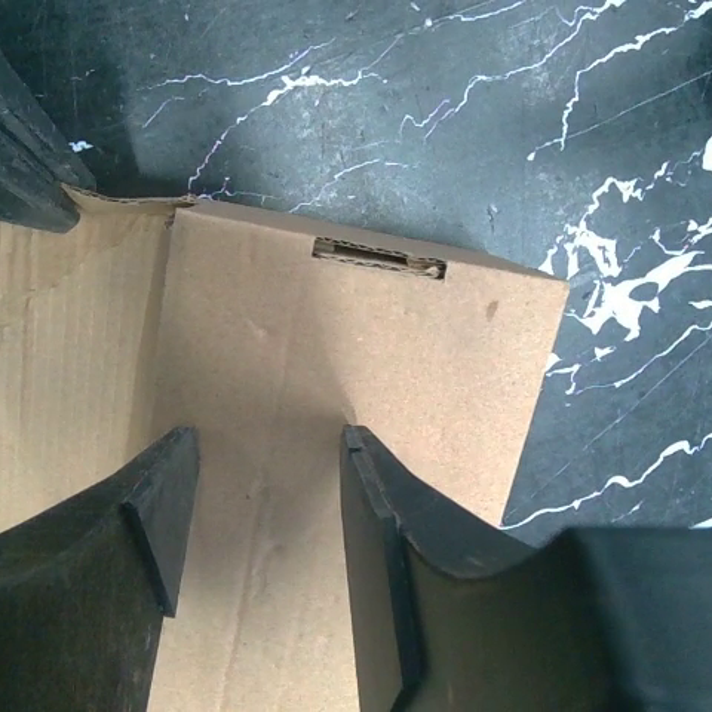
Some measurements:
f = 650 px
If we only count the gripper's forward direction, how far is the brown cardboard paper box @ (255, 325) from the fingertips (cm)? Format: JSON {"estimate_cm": 1.5}
